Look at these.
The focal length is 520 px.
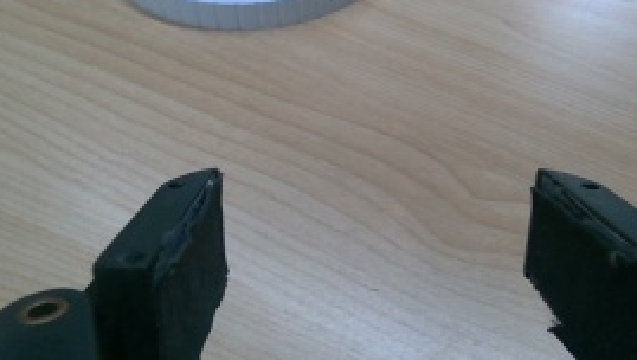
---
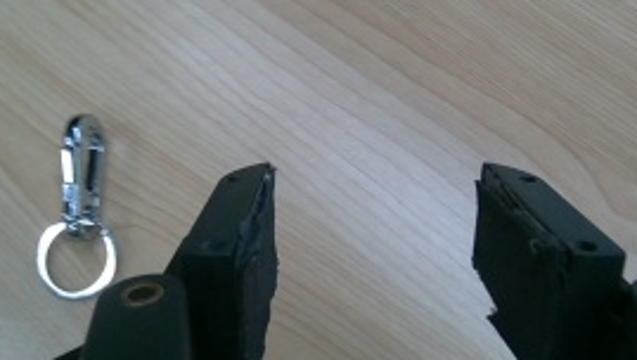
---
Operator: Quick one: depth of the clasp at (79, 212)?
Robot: Roughly 0.186 m.
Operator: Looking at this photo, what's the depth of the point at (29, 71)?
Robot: Roughly 0.220 m.
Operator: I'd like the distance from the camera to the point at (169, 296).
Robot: Roughly 0.068 m.
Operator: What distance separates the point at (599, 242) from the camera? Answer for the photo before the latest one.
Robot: Roughly 0.075 m.
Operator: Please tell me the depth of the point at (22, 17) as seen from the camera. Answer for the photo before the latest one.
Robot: Roughly 0.265 m.
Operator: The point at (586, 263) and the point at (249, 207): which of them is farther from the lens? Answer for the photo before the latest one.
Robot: The point at (249, 207).
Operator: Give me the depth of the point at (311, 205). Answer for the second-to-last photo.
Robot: Roughly 0.198 m.
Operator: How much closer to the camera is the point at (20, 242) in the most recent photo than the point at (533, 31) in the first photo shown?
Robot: 0.060 m.
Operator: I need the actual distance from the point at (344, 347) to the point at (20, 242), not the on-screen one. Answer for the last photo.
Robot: Roughly 0.127 m.
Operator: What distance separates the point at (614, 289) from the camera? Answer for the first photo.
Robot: Roughly 0.072 m.
